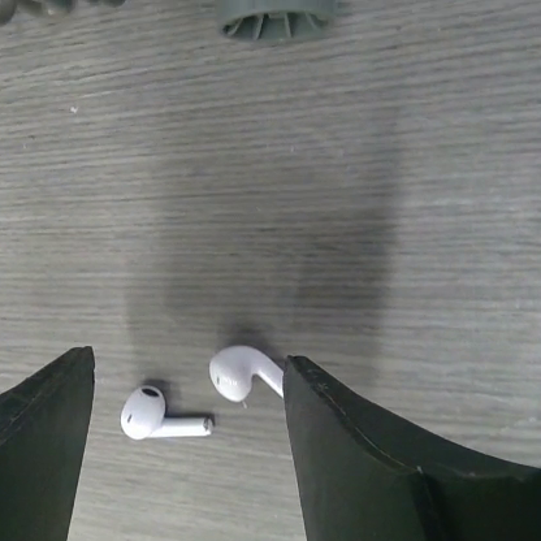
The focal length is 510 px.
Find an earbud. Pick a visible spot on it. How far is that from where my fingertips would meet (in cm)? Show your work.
Where the fingertips would meet: at (186, 370), depth: about 14.9 cm
Earbud: at (233, 368), depth: about 16.0 cm
Forward = object depth - fingertip depth = 16.0 - 14.9 = 1.1 cm
Right of the fingertips: about 1.5 cm
Down from the fingertips: about 0.1 cm
Straight-line distance = sqrt(forward^2 + right^2 + down^2) = sqrt(1.1^2 + 1.5^2 + 0.1^2) = 1.9 cm
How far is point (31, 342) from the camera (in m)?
0.193
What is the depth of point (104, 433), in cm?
19.5
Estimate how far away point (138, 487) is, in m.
0.198
